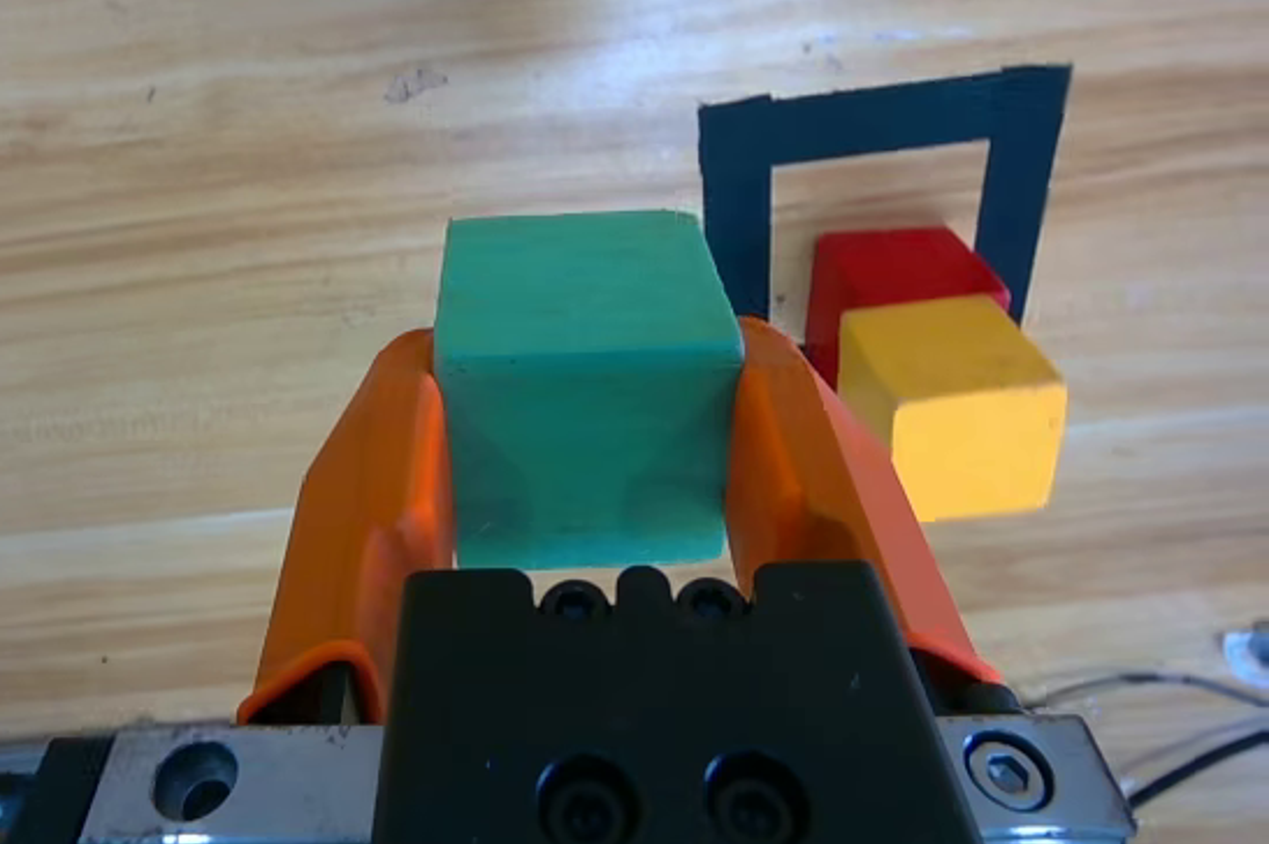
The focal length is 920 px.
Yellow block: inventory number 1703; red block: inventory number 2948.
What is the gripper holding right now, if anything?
A green cube

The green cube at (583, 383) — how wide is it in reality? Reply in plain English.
Something like 3.9 cm.

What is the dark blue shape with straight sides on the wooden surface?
A rectangular outline, apparently made of tape

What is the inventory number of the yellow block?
The yellow block's inventory number is 1703.

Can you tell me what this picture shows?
A robot gripper with orange fingers holds a green block above a wooden surface, with a red block, a yellow block and a dark blue outline nearby.

